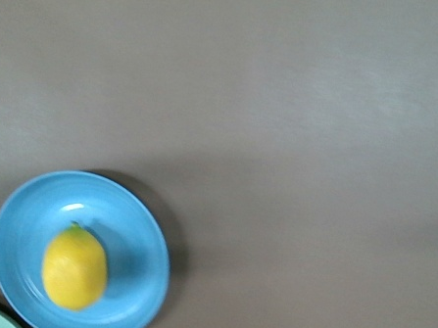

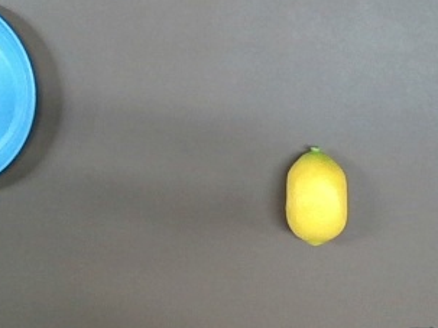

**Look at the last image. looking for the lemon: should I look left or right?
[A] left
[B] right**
[B]

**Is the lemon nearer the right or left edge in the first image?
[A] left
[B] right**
[A]

